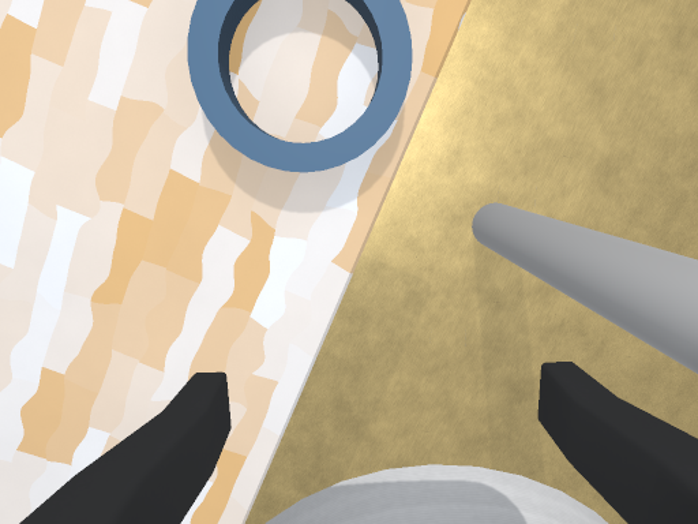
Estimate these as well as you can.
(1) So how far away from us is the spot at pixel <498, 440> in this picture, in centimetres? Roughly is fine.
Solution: Its depth is about 109 centimetres.
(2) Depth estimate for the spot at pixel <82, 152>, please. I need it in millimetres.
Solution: I'd estimate 254 millimetres.
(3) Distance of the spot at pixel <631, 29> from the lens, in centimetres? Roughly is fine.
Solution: About 91 centimetres.
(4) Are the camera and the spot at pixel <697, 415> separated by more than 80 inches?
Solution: no
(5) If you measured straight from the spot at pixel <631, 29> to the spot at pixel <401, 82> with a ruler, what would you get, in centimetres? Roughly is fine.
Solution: About 92 centimetres, straight-line.
